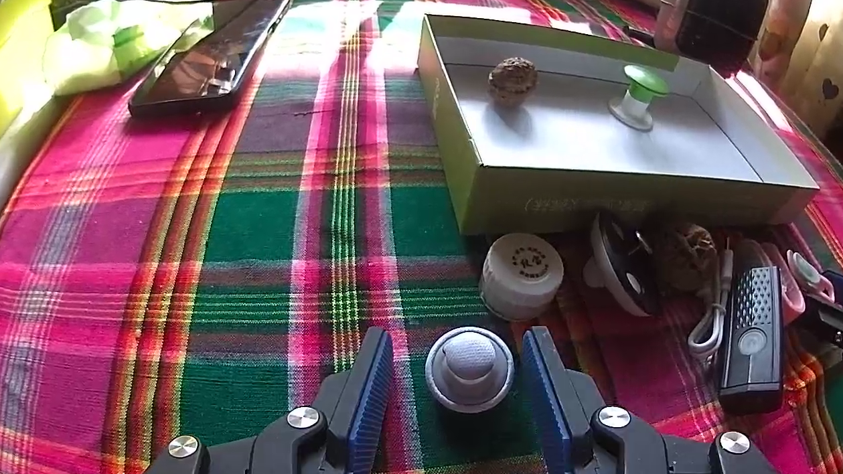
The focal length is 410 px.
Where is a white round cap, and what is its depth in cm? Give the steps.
Pixel: (521, 276)
Endpoints: (501, 317), (538, 237)
Span in the image = sqrt((538 - 501)**2 + (317 - 237)**2) = 88 px
Physical span ~ 3.1 cm
Distance from the camera = focal length * physical span / span in the image = 410 * 3.1 / 88 = 14.4 cm
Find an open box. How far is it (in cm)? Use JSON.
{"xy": [598, 187], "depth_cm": 15.1}
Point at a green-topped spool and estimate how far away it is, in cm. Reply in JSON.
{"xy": [640, 92], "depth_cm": 23.2}
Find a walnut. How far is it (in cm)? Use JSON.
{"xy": [513, 80], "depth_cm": 20.9}
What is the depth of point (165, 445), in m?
0.091
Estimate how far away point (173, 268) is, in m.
0.131
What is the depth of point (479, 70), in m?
0.252
